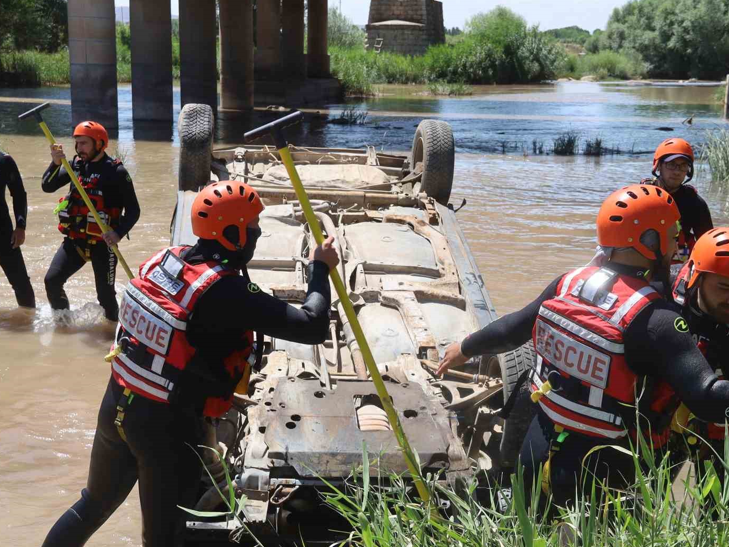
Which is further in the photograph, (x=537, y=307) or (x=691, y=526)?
(x=537, y=307)

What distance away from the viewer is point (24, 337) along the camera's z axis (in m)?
6.88

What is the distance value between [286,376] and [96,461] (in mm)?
1214

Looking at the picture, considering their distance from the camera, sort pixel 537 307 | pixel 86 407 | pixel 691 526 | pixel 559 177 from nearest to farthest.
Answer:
1. pixel 691 526
2. pixel 537 307
3. pixel 86 407
4. pixel 559 177

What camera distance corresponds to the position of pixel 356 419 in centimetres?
383

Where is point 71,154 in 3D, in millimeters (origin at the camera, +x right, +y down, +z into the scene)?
(-5427, -2206, 16666)

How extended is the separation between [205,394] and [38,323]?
14.4ft

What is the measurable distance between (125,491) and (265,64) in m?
31.3

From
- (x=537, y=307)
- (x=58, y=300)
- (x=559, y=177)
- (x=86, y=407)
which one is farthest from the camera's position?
(x=559, y=177)

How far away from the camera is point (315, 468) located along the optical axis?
3.54 metres

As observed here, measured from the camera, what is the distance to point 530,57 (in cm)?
5384

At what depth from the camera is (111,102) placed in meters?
20.7

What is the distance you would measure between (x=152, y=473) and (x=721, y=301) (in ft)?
6.93

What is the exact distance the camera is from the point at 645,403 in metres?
2.87

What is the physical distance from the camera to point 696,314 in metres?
3.20

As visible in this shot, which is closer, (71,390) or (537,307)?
(537,307)

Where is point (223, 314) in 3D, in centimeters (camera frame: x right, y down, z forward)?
(-49, 14, 313)

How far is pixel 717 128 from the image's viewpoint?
81.7 ft

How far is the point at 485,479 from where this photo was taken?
156 inches

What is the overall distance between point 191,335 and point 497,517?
1241 mm

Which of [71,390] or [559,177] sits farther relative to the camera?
[559,177]

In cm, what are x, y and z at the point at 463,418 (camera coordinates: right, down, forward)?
(49, 71, 437)

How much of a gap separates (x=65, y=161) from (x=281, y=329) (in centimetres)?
331
